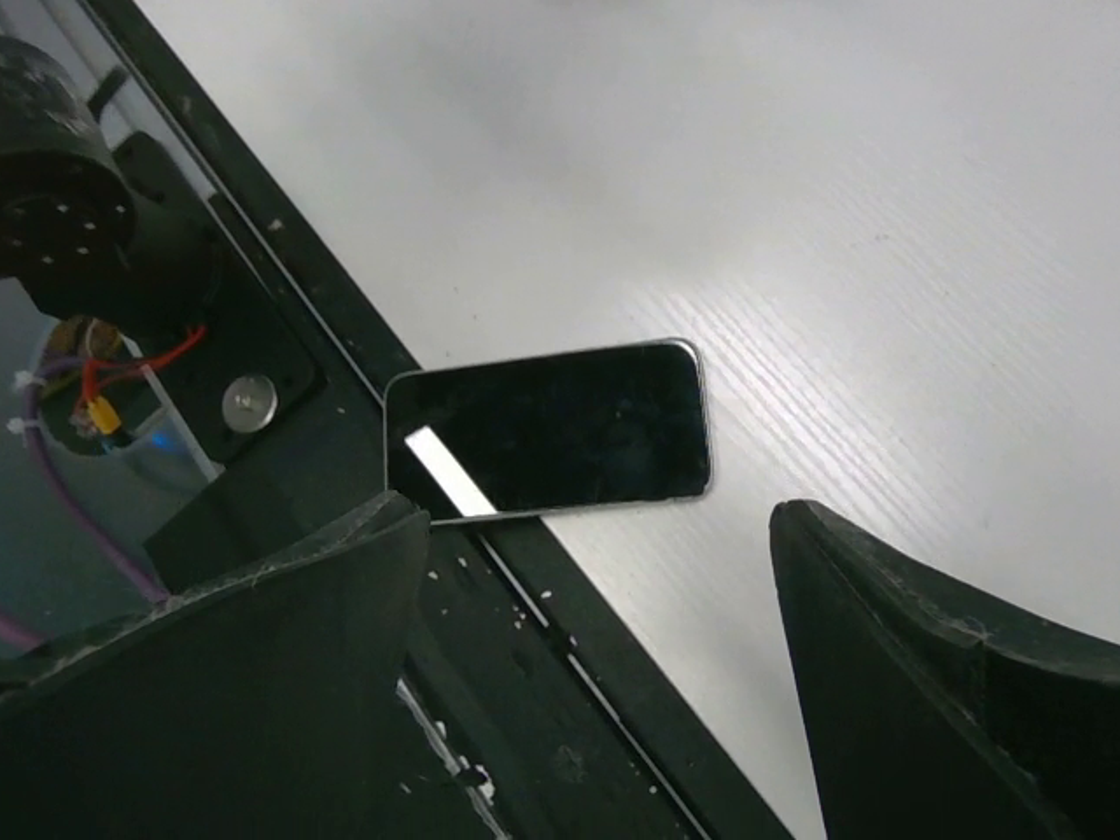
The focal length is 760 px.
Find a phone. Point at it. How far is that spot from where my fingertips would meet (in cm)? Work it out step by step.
Where the fingertips would meet: at (595, 509), depth ≈ 14.9 cm
Phone: at (569, 429), depth ≈ 33.4 cm
Ahead = object depth − fingertip depth = 33.4 − 14.9 = 18.5 cm
Right of the fingertips ≈ -1.5 cm
Down from the fingertips ≈ -1.3 cm
Straight-line distance = √(ahead² + right² + down²) = √(18.5² + (-1.5)² + (-1.3)²) = 18.6 cm
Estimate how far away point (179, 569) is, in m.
0.364
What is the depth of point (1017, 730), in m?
0.062
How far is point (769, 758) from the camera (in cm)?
29.5
